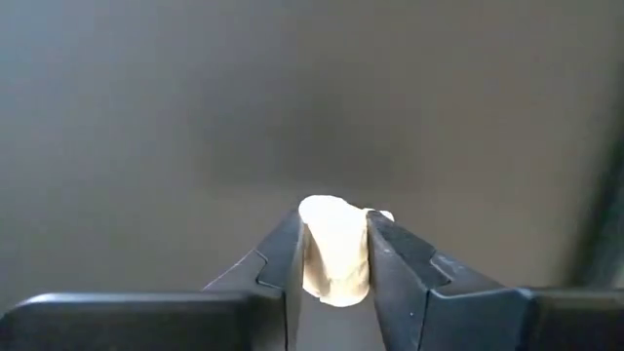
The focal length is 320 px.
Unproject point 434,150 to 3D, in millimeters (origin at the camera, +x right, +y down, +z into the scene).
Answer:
(67, -14, 175)

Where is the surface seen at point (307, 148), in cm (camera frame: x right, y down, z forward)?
(-0.3, -1.5, 17.3)

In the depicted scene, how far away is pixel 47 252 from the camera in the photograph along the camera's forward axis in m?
0.180

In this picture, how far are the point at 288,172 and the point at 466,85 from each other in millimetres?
107

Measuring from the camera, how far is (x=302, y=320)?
0.192 m

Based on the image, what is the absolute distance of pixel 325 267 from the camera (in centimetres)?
9.7

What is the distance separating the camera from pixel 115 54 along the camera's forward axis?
0.162 metres

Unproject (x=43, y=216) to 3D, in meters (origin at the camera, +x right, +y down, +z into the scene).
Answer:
(-0.151, 0.023, 0.176)

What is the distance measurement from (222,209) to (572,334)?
16.3cm

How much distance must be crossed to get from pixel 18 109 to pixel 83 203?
5.8 cm

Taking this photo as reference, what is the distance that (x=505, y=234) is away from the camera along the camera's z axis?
0.607 feet

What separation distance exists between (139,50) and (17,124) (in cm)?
7.8

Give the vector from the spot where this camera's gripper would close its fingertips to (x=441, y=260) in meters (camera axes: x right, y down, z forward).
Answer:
(0.018, 0.000, -0.039)

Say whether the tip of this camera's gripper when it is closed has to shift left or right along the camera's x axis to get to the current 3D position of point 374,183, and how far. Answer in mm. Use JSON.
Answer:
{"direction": "right", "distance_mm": 24}

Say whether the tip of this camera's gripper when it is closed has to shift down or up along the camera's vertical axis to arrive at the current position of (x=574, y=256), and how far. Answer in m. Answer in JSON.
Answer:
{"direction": "down", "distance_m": 0.030}

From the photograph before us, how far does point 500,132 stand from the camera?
17.4 centimetres

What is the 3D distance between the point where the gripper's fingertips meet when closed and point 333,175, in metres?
0.070

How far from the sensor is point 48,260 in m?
0.181

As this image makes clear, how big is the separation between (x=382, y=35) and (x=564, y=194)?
0.138 metres

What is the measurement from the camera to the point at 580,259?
18.7cm

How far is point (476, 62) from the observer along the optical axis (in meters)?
0.167

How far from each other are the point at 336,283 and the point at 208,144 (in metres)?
0.110
